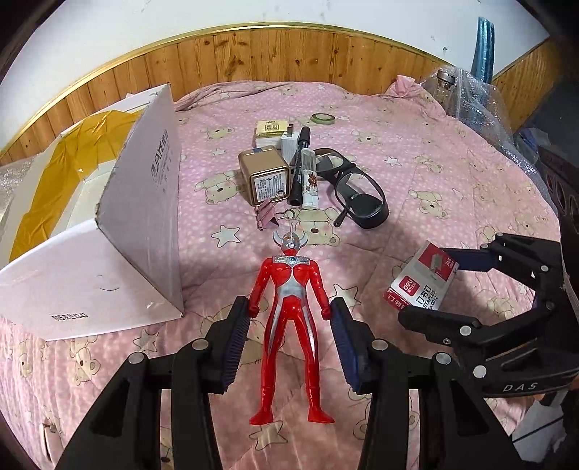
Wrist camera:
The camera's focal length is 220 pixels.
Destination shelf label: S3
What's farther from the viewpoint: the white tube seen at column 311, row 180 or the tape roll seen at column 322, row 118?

the tape roll

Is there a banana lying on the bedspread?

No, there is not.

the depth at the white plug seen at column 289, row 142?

around 27.3 centimetres

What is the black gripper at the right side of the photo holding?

A small red and white box.

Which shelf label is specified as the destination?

The specified destination shelf label is S3.

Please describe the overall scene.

Various small items, including a red and silver toy figure, small boxes and a black eyewear-like object, lie on a pink bedspread printed with bears and stars. An open white cardboard box stands on the left, and black robotic grippers extend in from the bottom and the right. A curved wooden panel runs along the back.

